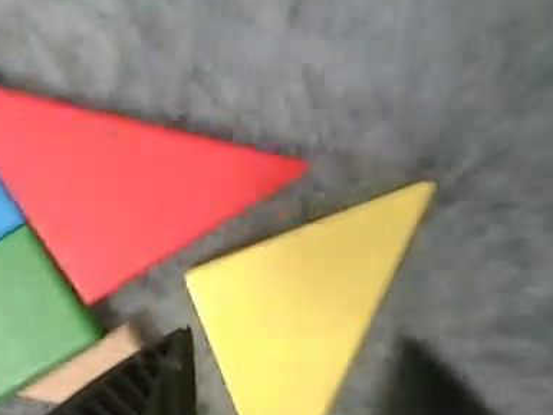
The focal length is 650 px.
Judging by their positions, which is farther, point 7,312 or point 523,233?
point 523,233

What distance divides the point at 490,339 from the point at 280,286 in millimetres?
62

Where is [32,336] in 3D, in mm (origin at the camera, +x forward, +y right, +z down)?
(165, -64, 34)

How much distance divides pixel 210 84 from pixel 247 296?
0.058 meters

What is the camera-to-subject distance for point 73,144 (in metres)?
0.166

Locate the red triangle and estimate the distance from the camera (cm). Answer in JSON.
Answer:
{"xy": [111, 197], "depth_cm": 16.7}

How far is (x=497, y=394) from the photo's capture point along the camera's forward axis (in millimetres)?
188

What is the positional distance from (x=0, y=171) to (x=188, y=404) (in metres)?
0.087

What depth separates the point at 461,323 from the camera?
18.6cm

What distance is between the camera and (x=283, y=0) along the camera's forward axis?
177mm

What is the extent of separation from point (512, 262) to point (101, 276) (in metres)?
0.112

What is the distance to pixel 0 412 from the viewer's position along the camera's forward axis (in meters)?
0.175

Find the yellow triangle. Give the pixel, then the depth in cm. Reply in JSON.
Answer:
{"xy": [305, 305], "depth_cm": 17.5}

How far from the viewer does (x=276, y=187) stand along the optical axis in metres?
0.171

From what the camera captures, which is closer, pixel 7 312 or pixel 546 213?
pixel 7 312

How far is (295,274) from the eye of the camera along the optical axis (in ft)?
0.571

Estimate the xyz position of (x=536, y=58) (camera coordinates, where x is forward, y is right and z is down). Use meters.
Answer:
(0.183, 0.069, -0.040)

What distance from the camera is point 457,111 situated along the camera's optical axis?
0.182 m
